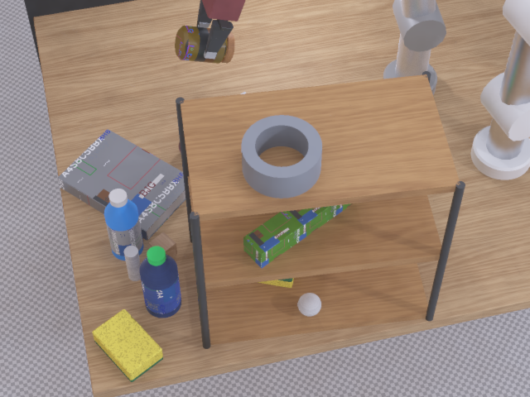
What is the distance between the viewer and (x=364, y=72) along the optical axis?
2208 mm

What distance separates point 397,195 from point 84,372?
51.38 inches

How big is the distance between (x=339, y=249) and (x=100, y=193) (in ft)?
1.669

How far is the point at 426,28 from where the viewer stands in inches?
78.41

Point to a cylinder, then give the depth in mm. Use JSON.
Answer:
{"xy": [132, 262], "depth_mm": 1866}

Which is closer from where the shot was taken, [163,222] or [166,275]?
[166,275]

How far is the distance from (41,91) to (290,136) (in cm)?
173.8

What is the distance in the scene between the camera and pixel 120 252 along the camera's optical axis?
6.302 feet

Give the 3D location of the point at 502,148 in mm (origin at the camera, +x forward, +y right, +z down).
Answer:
(2006, 437, -92)

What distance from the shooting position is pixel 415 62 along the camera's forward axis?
208.1cm

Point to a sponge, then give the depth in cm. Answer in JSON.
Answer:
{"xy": [127, 345], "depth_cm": 180.2}

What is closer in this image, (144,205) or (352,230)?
(352,230)

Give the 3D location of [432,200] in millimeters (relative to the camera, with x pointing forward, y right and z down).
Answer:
(2017, 310, 4)

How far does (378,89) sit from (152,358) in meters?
0.574

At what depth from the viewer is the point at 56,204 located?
2.925 m

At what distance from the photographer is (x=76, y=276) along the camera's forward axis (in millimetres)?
1921

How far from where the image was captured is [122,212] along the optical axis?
72.53 inches

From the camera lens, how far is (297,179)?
1522 millimetres

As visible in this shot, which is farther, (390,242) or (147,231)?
(147,231)
